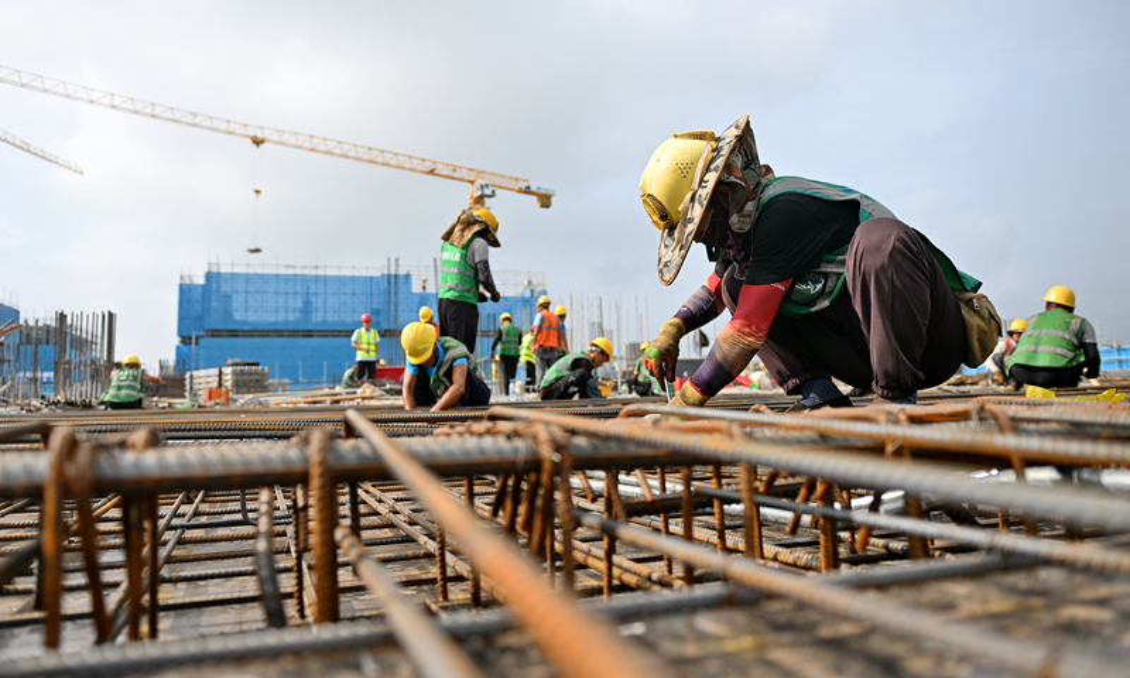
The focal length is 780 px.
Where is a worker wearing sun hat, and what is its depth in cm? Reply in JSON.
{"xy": [798, 277], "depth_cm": 195.3}
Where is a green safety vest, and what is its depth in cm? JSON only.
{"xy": [835, 262], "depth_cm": 193.8}
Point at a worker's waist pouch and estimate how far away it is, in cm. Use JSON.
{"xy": [978, 326], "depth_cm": 187.3}
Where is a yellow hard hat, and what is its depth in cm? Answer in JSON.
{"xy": [674, 175], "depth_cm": 194.5}
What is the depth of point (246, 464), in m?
0.878
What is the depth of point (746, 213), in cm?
193.4
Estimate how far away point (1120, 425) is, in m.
1.017
